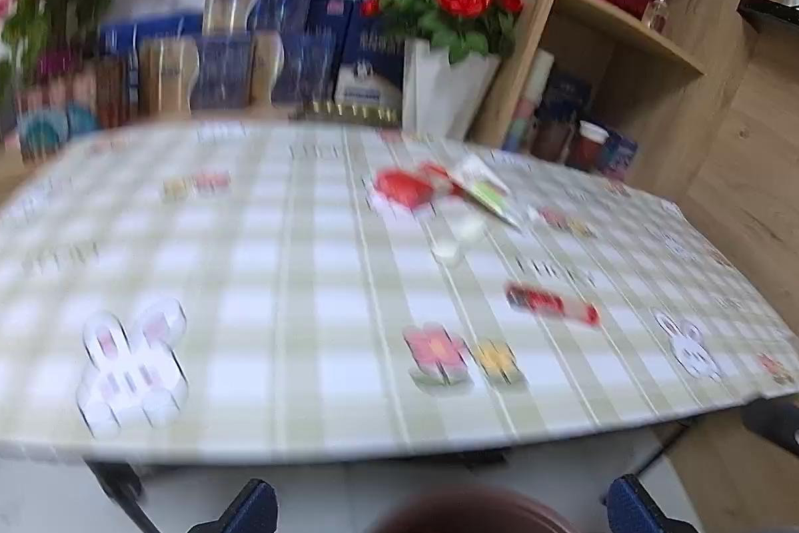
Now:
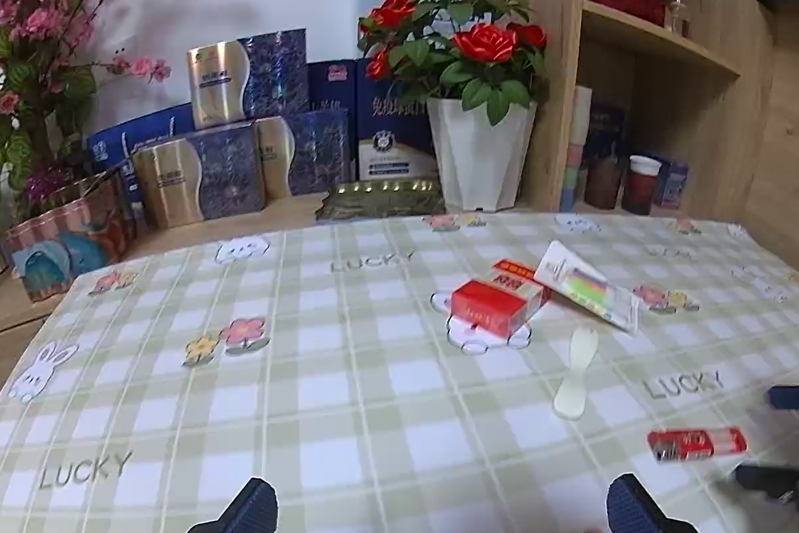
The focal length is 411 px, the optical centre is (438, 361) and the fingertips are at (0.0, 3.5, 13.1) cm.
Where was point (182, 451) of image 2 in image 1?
[146, 246]
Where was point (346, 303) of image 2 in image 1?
[296, 172]
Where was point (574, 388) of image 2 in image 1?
[450, 241]
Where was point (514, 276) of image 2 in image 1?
[432, 173]
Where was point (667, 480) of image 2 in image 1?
[514, 317]
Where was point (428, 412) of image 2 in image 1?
[335, 241]
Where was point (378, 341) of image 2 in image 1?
[313, 197]
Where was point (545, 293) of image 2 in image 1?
[454, 189]
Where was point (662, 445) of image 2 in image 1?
[515, 294]
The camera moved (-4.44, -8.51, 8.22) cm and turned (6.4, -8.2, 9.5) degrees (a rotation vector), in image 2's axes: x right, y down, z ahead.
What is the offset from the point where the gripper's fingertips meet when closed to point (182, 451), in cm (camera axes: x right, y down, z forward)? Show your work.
In image 1: (146, 246)
Lens distortion: too large to triangulate
Depth ≈ 22.5 cm
Right of the camera ≈ -16.6 cm
Down from the camera ≈ 5.8 cm
Offset = (right, down, depth) − fingertips = (-16.6, 5.8, 22.5) − (0.0, 3.5, 13.1) = (-16.6, 2.3, 9.4) cm
Would the fingertips close on that exact spot? no
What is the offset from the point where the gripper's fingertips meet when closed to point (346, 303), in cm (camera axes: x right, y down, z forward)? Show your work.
In image 1: (296, 172)
Lens distortion: too large to triangulate
Depth ≈ 36.1 cm
Right of the camera ≈ -8.3 cm
Down from the camera ≈ -5.2 cm
Offset = (right, down, depth) − fingertips = (-8.3, -5.2, 36.1) − (0.0, 3.5, 13.1) = (-8.3, -8.7, 23.0) cm
Would the fingertips close on that exact spot? no
